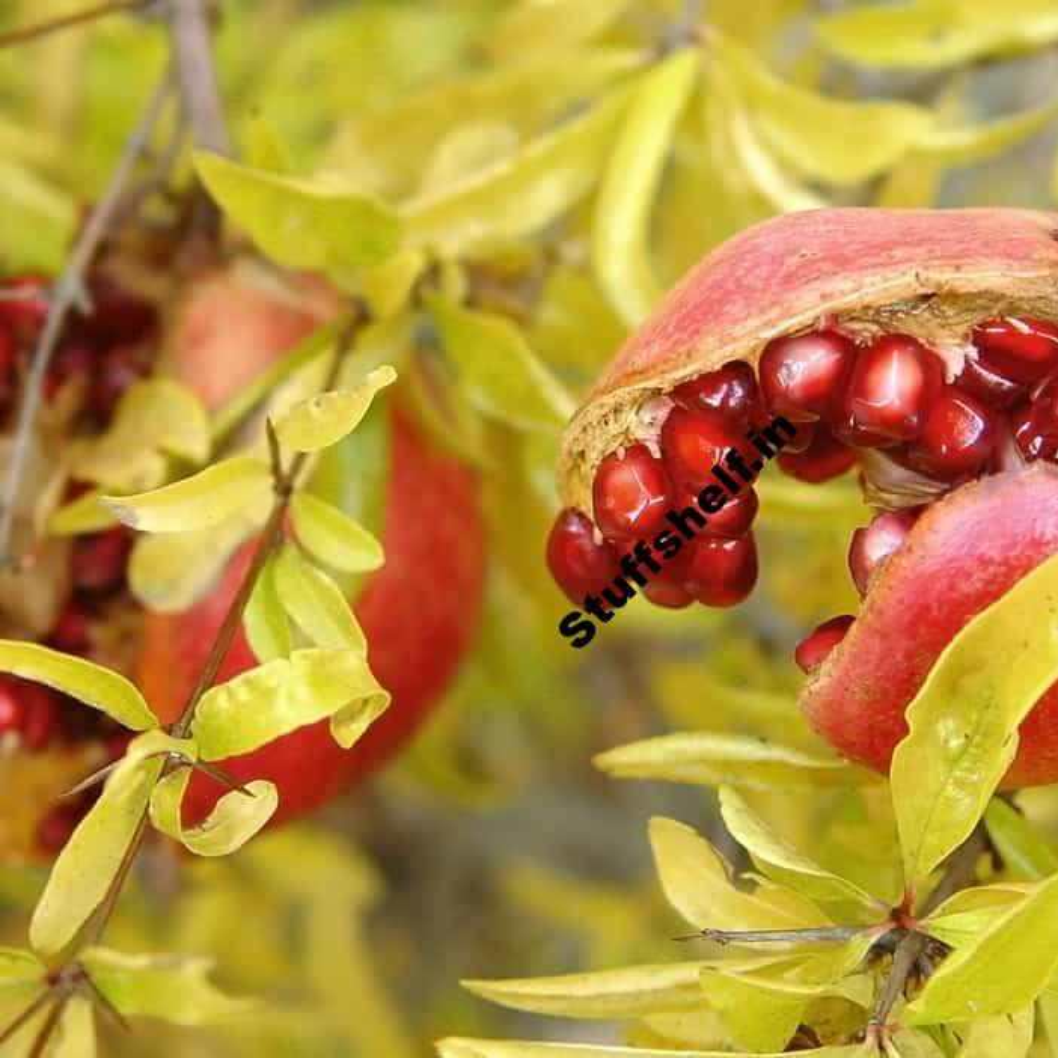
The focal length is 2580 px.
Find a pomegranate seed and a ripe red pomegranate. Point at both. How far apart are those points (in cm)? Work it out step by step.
Pomegranate seed: at (889, 392), depth: about 28.2 cm
Ripe red pomegranate: at (941, 457), depth: about 28.7 cm
Offset in the image plane: about 0.9 cm
Depth offset = 28.7 - 28.2 = 0.5 cm
Straight-line distance = sqrt(offset in the image plane^2 + depth offset^2) = sqrt(0.9^2 + 0.5^2) = 1.0 cm
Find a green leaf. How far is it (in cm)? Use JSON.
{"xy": [984, 707], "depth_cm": 26.0}
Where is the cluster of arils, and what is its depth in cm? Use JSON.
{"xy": [846, 430], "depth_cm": 28.8}
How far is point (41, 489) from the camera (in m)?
0.353
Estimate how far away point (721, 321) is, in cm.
27.6
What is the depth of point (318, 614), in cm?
29.9
